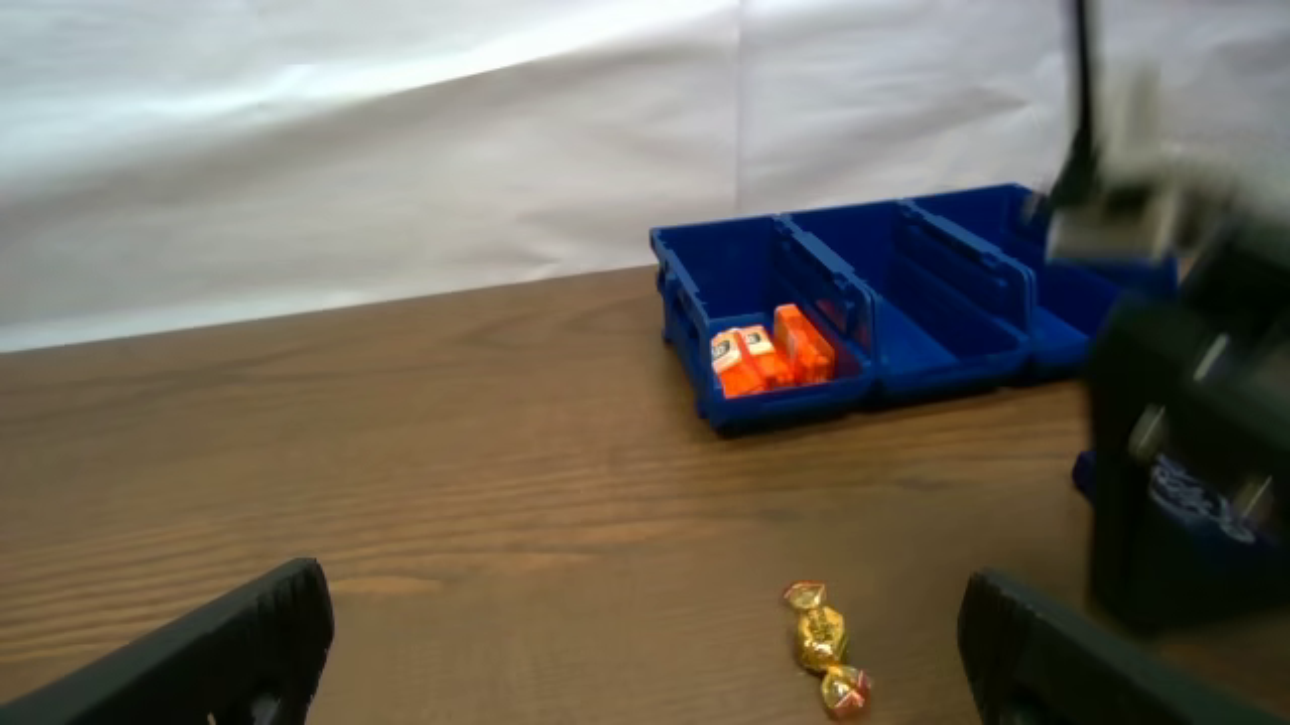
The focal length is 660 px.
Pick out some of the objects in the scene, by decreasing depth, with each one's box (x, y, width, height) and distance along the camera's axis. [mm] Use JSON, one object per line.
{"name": "blue plastic bin", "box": [651, 185, 526, 246], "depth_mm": 437}
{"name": "orange small box", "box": [740, 324, 54, 65], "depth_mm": 408}
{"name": "orange small box", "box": [774, 304, 62, 81], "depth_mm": 402}
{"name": "orange small box", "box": [712, 328, 54, 71], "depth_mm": 402}
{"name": "gold wrapped candy", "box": [784, 582, 87, 137], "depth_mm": 266}

